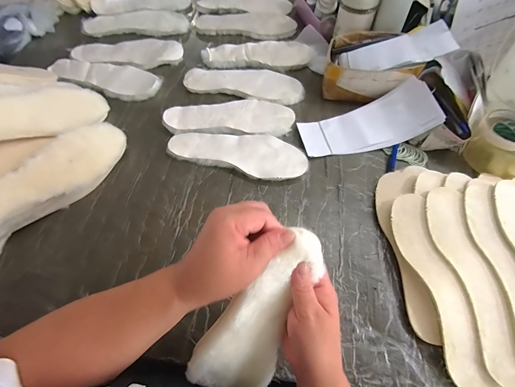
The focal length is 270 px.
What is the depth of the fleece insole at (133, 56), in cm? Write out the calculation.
Opposite edges: (70, 54), (183, 54)
True span ≈ 28.9 cm
Span in the image = 183 - 70 = 113 px
Distance from the camera = focal length * true span / span in the image = 270 * 28.9 / 113 = 69.1 cm
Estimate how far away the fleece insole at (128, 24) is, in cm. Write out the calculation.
Opposite edges: (81, 24), (189, 22)
True span ≈ 30.0 cm
Span in the image = sqrt((189 - 81)^2 + (24 - 22)^2) = 108 px
Distance from the camera = focal length * true span / span in the image = 270 * 30.0 / 108 = 75.0 cm
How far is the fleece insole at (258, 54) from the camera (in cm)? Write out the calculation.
Opposite edges: (201, 55), (315, 55)
True span ≈ 28.7 cm
Span in the image = 315 - 201 = 114 px
Distance from the camera = focal length * true span / span in the image = 270 * 28.7 / 114 = 68.0 cm
